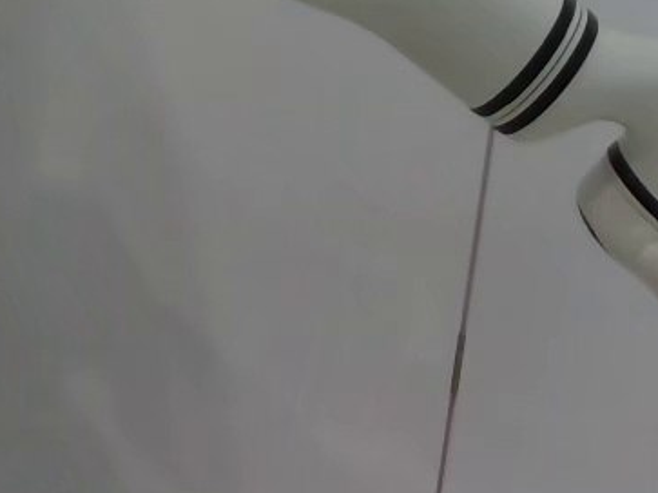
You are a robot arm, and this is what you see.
The distance from the camera to pixel (323, 48) is 29.6 inches.
The camera is separated from pixel (35, 185) by 28.6 inches.
From where the picture was taken, pixel (127, 243) is about 28.9 inches away.
Looking through the camera, pixel (53, 209) is about 28.7 inches away.
As the crow flies, pixel (53, 209) to pixel (127, 243) is 2.0 inches.
The straight-line distance between pixel (443, 365) and pixel (571, 408) is 4.0 inches.
